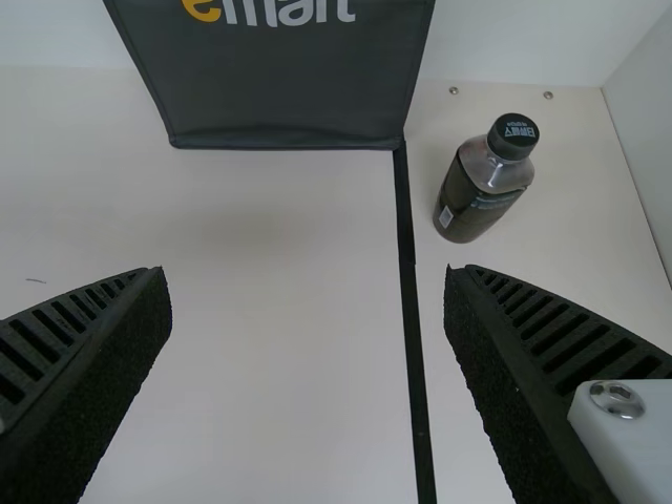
**For this image, determine the depth of the spot at (312, 285). Tell me briefly.**
Approximately 18.0 inches.

**What's the camera's distance to the spot at (574, 67)? Tell me briefly.**
Estimated at 22.7 inches.

**what's the real distance the spot at (312, 285) to the spot at (495, 209)
Tell me briefly.**
It comes to 8.1 inches.

**The spot at (155, 144) is how far from the camera? Tell me briefly.**
I'd say 20.8 inches.

**Compared with the spot at (495, 209), is the spot at (194, 170) closer to the camera? Reply YES or NO.**
NO

**what depth is the spot at (282, 448) at
Tell me briefly.**
Maybe 15.2 inches.

**If I'm looking through this camera, how far away is the spot at (468, 458)? Tell me briefly.**
Approximately 15.3 inches.

